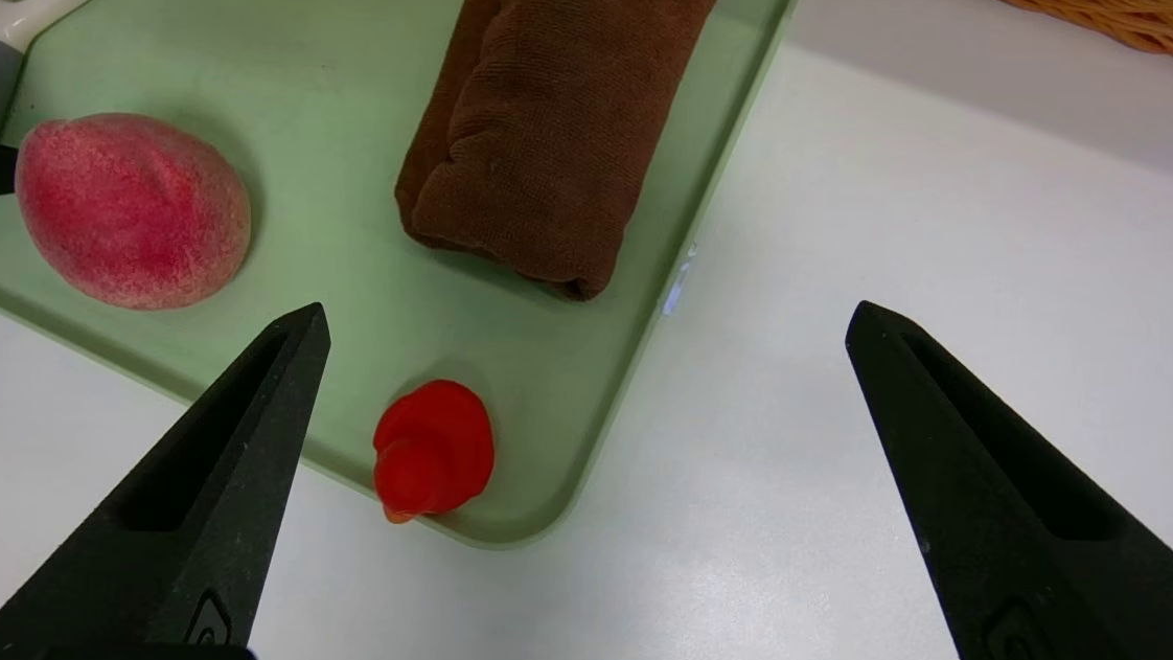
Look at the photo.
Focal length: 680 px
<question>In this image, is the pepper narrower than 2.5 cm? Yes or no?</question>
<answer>No.</answer>
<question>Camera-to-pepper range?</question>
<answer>Roughly 24.1 cm.</answer>
